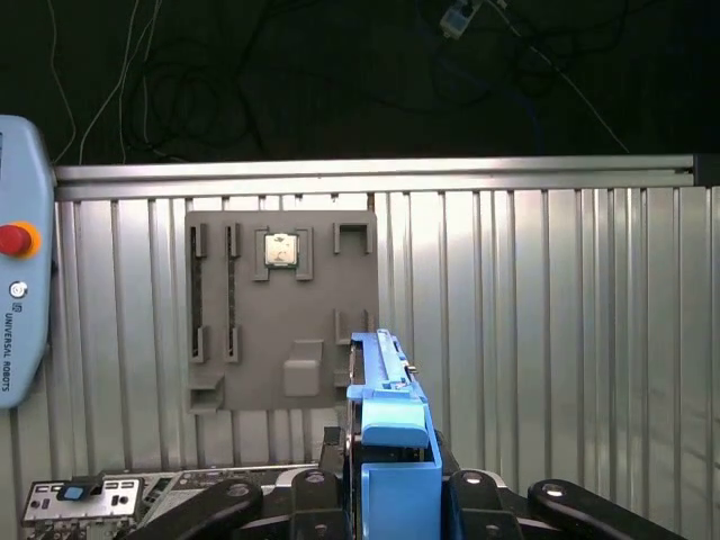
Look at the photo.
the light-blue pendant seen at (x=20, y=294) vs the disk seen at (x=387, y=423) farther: light-blue pendant
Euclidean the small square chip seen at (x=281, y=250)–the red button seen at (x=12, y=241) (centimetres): 25.7
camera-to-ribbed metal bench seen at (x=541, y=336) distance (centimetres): 51.4
